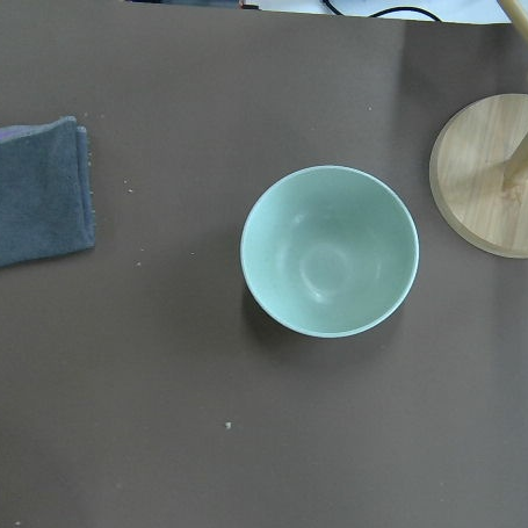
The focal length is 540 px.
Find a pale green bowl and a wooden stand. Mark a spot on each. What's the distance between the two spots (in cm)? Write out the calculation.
Pale green bowl: at (330, 243), depth ≈ 45.0 cm
Wooden stand: at (515, 165), depth ≈ 43.4 cm
Gap in the image plane ≈ 16.3 cm
Depth gap = 45.0 - 43.4 = 1.6 cm
Straight-line distance = √(gap in the image plane² + depth gap²) = √(16.3² + 1.6²) = 16.4 cm
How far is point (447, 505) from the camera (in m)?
0.419
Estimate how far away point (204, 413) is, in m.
0.436
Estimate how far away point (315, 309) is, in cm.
43.1
